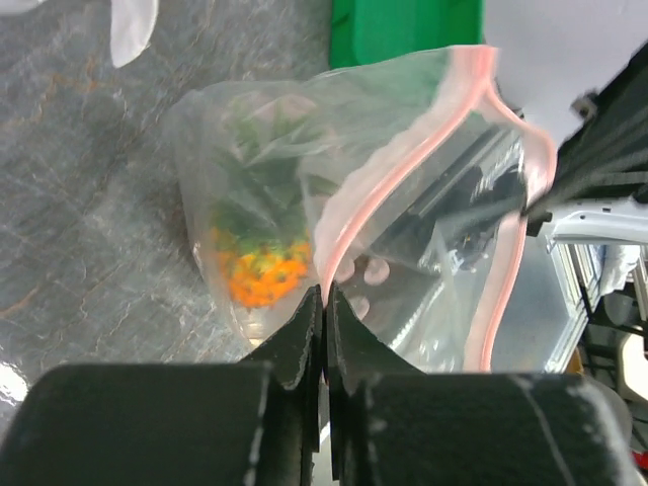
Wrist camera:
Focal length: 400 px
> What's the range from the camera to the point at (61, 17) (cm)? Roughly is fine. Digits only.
31
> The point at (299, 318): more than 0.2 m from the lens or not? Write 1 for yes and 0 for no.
0
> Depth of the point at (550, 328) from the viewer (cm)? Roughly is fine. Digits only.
87
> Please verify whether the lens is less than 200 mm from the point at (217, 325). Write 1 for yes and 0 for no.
0
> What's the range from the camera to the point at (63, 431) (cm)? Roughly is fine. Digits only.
3
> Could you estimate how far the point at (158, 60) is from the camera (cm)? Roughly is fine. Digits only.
36
